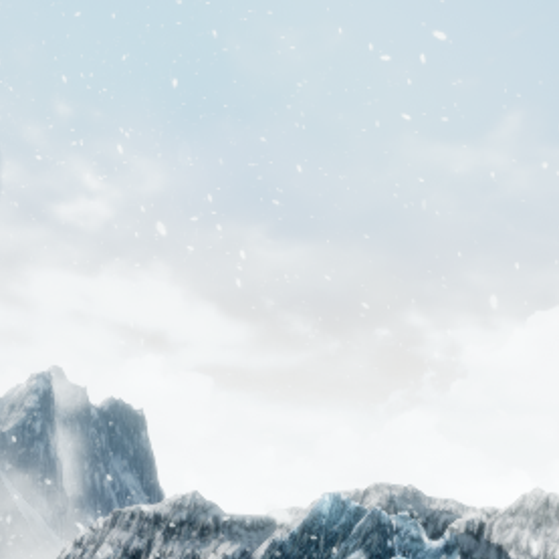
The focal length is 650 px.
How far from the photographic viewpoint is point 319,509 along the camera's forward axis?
57.2 feet

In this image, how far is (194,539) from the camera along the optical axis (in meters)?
20.3

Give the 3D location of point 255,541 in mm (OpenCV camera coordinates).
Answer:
(-746, 7837, 20399)

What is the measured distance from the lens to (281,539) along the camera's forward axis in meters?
16.7

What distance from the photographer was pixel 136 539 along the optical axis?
20510 millimetres

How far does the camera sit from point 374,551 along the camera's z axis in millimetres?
15965

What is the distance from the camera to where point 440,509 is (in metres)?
19.9

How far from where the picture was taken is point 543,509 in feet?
54.6

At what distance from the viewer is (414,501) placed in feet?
67.4

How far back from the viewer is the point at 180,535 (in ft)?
67.1

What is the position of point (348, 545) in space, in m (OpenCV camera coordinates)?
(1.66, 6.40, 16.43)
